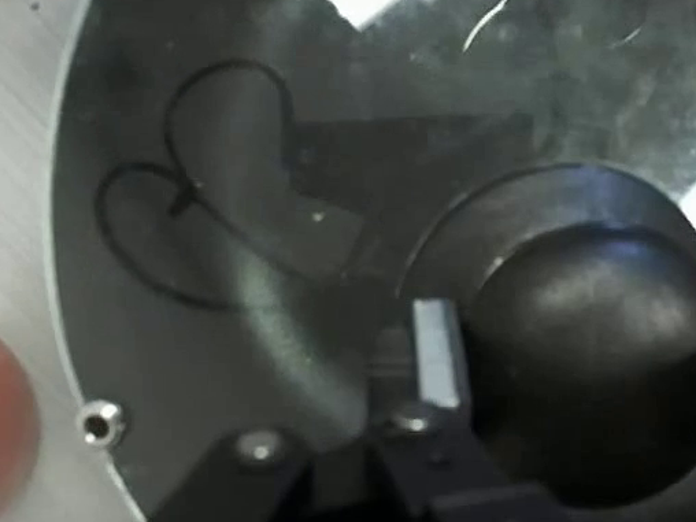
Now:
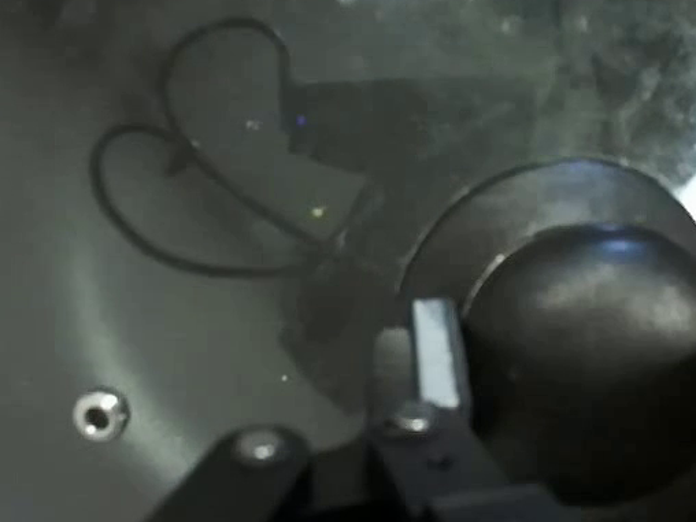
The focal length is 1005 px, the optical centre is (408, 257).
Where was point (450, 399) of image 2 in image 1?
moved
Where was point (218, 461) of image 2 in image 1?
on the gripper
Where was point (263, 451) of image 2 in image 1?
on the gripper
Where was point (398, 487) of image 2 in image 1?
on the gripper
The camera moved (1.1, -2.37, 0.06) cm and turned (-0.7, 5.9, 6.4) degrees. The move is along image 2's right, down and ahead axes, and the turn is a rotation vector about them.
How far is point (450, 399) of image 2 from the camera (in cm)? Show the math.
Same point in image 1: it moved, so can't triangulate
Depth by eye ≈ 13.2 cm
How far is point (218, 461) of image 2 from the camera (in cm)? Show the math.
Same point in image 1: it moves with the camera, so can't triangulate
Depth by eye ≈ 11.5 cm
